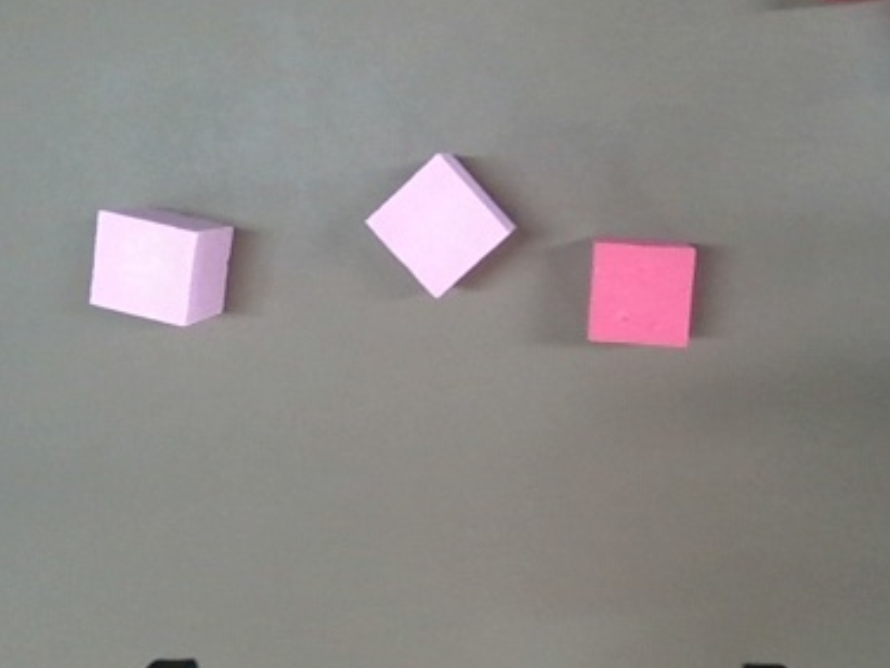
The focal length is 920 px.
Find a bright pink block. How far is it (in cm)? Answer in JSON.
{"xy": [643, 279], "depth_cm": 54.6}
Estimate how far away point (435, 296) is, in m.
0.56
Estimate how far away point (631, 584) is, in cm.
65.2
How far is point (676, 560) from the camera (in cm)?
64.6
